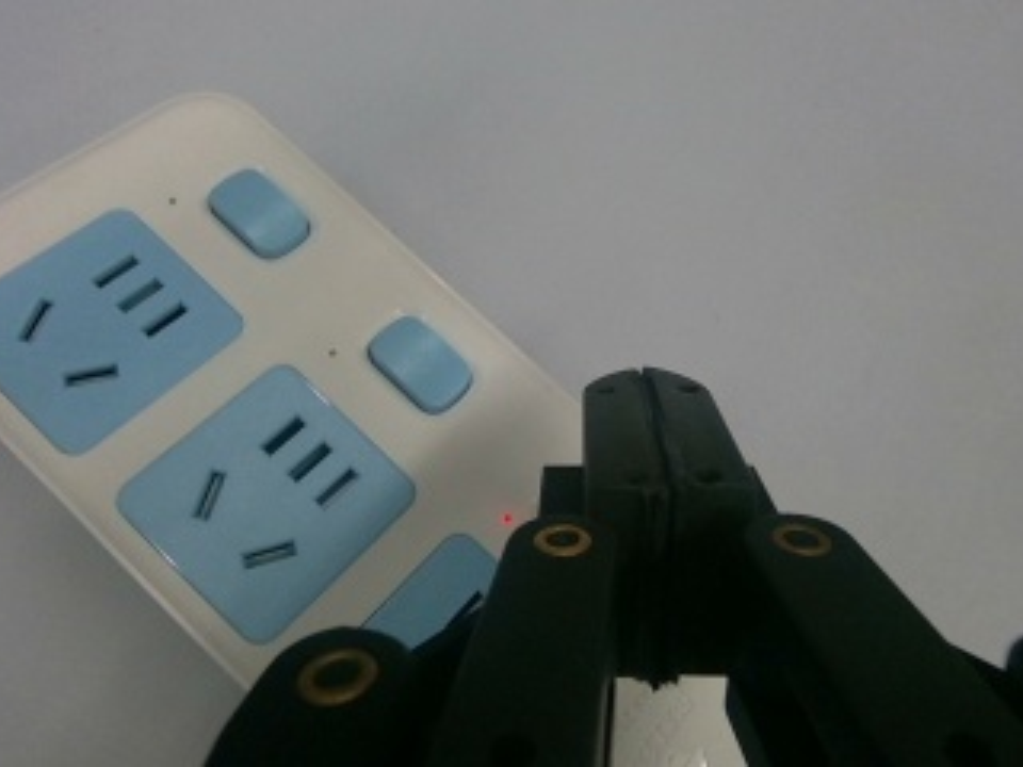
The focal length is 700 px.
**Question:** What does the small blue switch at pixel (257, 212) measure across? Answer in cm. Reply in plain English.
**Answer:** The width of the small blue switch at pixel (257, 212) is 1.1 cm.

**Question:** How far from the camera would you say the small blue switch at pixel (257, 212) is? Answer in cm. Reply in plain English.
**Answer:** Seen from the camera, the small blue switch at pixel (257, 212) lies at a depth of 12.7 cm.

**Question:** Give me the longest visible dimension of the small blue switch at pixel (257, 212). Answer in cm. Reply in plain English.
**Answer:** At its longest, the small blue switch at pixel (257, 212) measures roughly 1.8 cm.

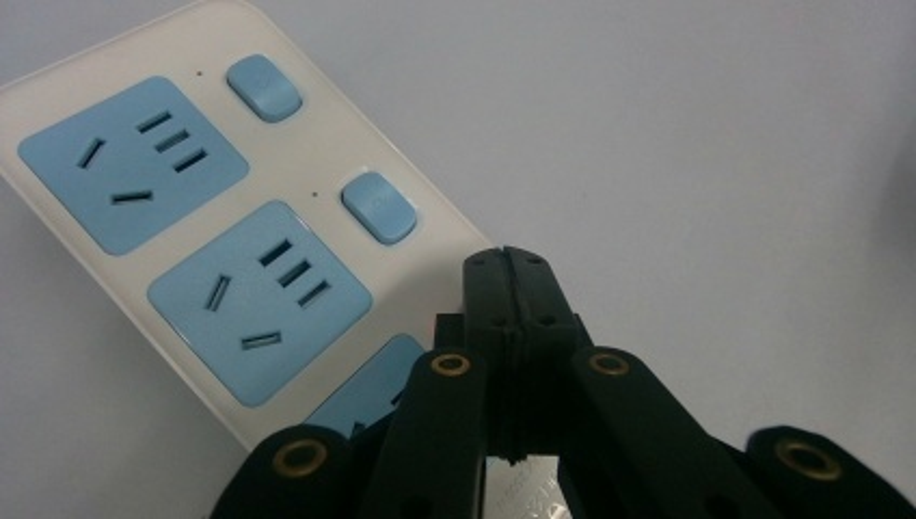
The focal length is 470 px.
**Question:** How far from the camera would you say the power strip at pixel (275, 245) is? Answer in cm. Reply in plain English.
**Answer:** Seen from the camera, the power strip at pixel (275, 245) lies at a depth of 10.4 cm.

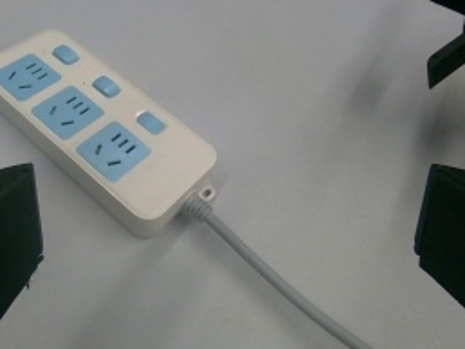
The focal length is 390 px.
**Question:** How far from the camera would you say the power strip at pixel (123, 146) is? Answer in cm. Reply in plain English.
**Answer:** Seen from the camera, the power strip at pixel (123, 146) lies at a depth of 24.4 cm.

